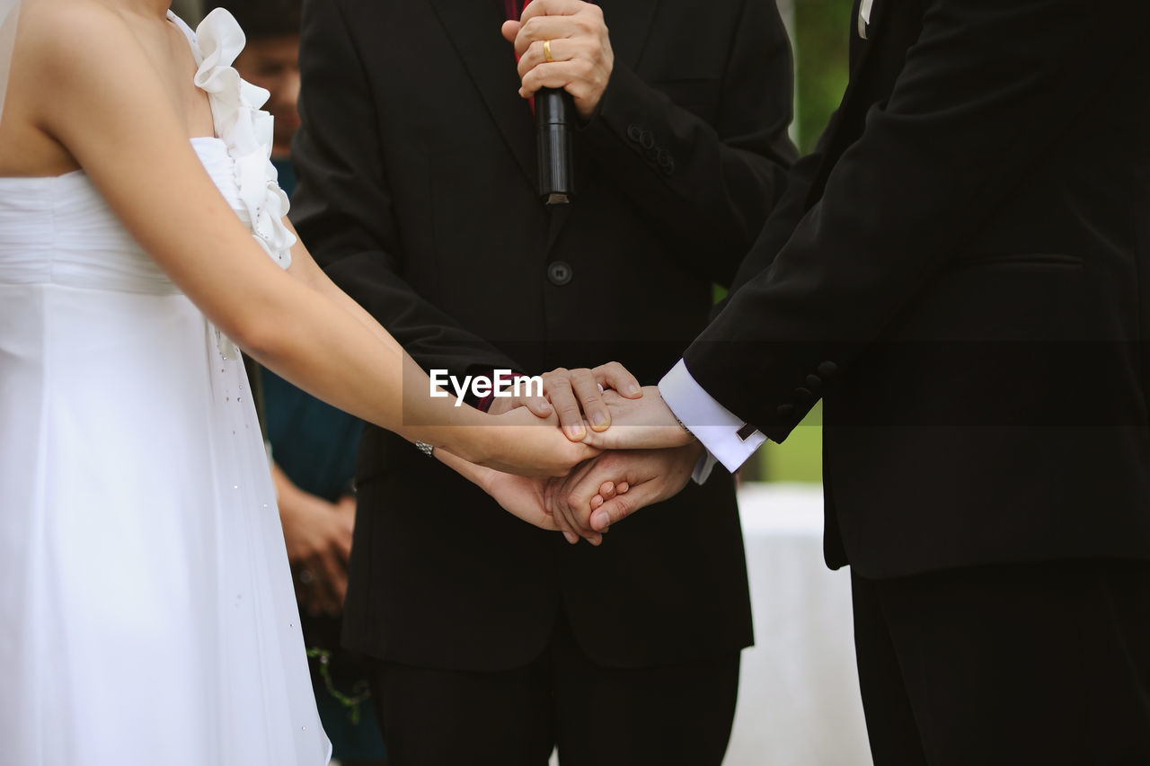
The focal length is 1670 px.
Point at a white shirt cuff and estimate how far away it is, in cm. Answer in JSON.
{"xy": [707, 421], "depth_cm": 153.0}
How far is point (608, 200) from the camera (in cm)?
163.2
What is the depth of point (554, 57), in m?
1.558
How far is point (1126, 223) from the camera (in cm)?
129.5
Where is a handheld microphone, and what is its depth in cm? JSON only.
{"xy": [554, 145], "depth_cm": 154.2}
